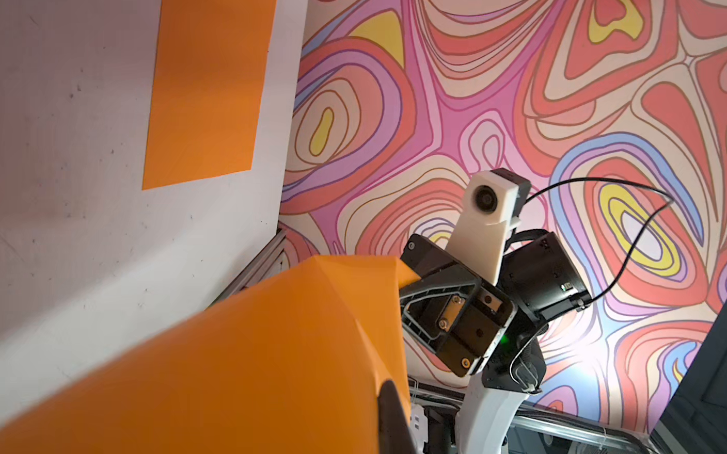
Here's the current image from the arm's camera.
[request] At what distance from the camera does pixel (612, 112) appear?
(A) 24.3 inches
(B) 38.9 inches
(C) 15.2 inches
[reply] (A)
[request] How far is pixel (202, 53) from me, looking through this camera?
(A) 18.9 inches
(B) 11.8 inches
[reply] (B)
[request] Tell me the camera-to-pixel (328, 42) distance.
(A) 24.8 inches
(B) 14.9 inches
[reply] (A)
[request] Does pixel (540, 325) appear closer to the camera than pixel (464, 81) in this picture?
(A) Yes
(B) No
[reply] (A)
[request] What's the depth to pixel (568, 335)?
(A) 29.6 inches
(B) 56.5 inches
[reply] (A)
